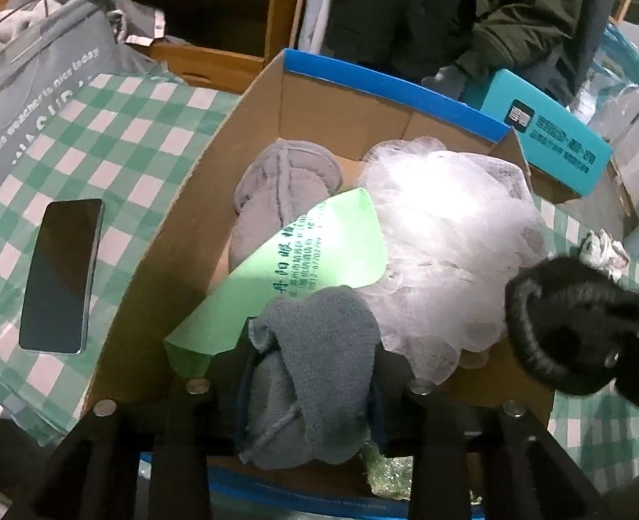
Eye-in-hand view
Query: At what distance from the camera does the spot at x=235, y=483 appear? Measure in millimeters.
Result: 105
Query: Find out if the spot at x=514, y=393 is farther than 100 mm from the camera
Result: Yep.
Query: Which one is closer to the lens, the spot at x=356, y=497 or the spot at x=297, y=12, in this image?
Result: spot at x=356, y=497
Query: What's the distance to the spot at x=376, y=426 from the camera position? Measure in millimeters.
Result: 75
